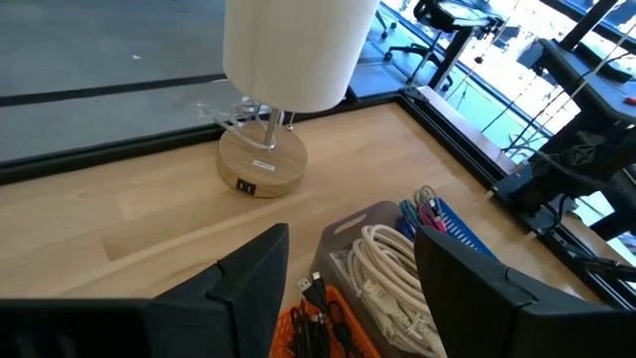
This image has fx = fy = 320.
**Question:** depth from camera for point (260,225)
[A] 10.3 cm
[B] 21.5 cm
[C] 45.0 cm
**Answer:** C

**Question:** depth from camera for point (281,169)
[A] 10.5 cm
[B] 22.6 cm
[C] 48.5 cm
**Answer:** C

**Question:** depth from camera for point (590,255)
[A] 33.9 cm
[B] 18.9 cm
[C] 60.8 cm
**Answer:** C

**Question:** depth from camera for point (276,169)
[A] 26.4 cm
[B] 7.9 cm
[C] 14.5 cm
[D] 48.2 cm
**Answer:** D

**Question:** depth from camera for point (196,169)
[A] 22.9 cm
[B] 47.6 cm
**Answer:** B

